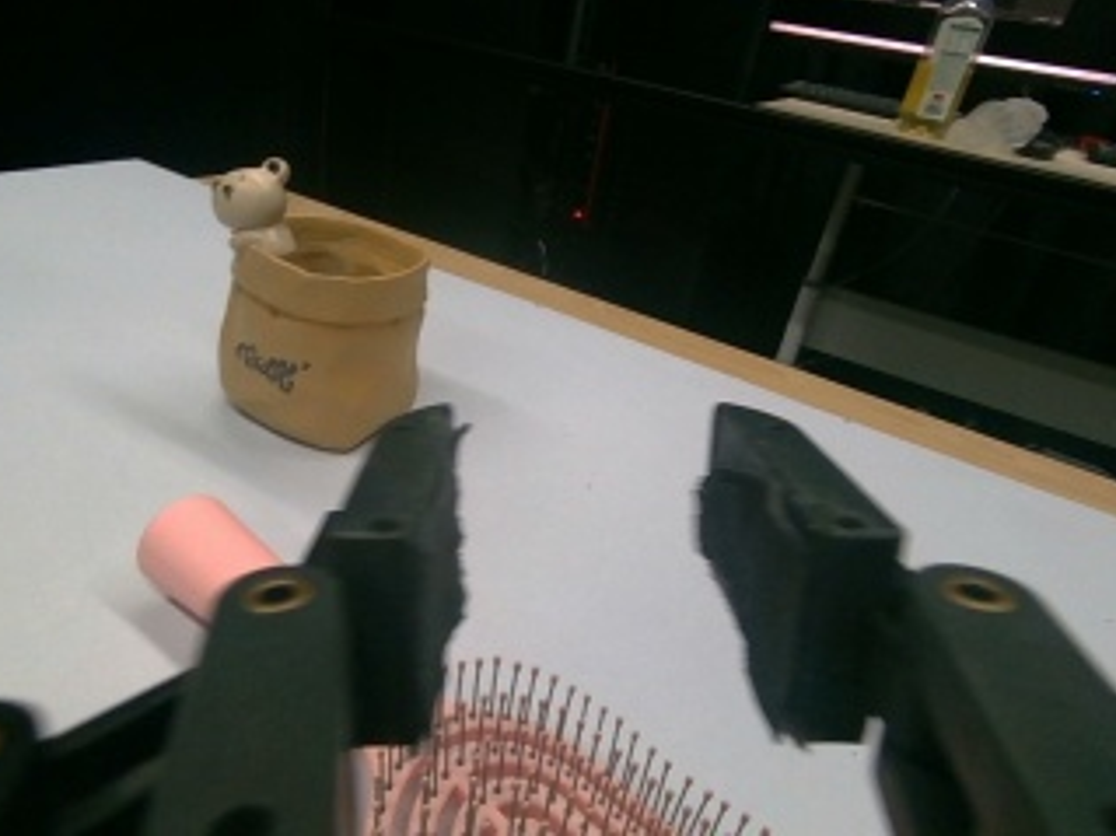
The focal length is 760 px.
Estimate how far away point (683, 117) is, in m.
1.124
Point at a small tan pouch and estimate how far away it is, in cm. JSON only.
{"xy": [323, 320], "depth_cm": 28.5}
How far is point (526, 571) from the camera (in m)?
0.269
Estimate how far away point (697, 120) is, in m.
1.119
